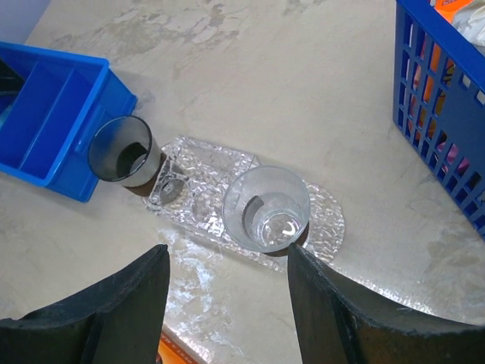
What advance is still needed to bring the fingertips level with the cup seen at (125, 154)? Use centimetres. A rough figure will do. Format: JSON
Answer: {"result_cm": 25}
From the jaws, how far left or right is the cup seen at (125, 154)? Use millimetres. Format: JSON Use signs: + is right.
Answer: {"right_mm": -134}
